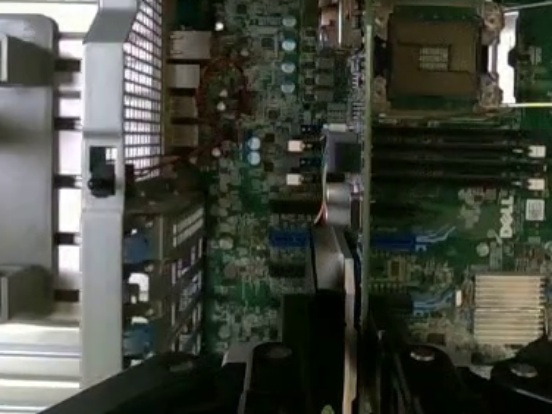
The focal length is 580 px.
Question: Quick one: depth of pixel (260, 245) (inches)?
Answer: 14.8

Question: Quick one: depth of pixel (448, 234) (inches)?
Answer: 14.5

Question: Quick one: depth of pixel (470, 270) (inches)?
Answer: 14.5

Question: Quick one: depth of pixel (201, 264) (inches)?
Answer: 14.6

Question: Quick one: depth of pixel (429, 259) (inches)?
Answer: 14.5

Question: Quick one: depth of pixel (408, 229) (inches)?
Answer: 14.5

